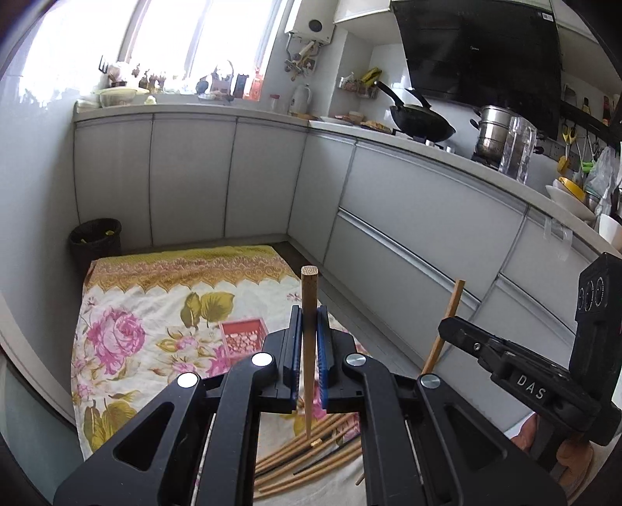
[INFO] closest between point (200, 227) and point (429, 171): point (429, 171)
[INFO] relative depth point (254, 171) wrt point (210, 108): 30.0 centimeters
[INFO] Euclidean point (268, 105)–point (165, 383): 170.5 centimeters
